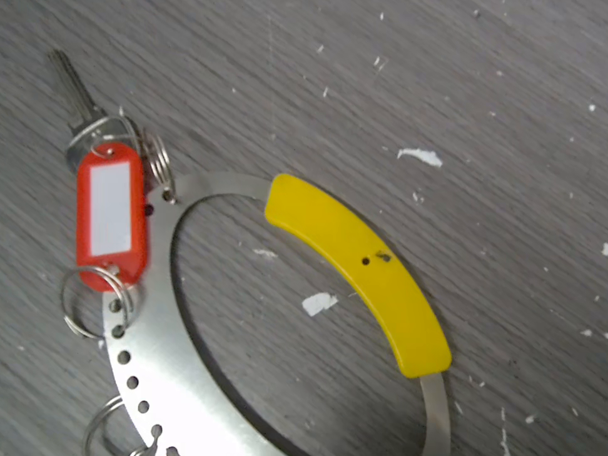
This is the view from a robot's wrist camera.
[request] Along the viewing direction, how far away is the point at 328,433?
[1] 133 millimeters [2] 61 millimeters [3] 290 millimeters
[reply] [1]
[request] How far is it from the point at 328,433 over to the point at 380,442?
[1] 17 millimeters [2] 36 millimeters
[reply] [1]
[request] Quick one: the point at 550,415 nearer the lens than the point at 290,84?
[1] No [2] Yes
[reply] [2]
[request] Depth estimate for the point at 159,109, please.
[1] 168 millimeters [2] 283 millimeters
[reply] [1]
[request] What's the range from the camera to the point at 244,438?
[1] 277 millimeters [2] 94 millimeters [3] 135 millimeters [4] 193 millimeters
[reply] [3]
[request] Please give distance of the point at 290,84 from the point at 392,76.
[1] 148 millimeters [2] 37 millimeters [3] 293 millimeters [4] 74 millimeters
[reply] [2]
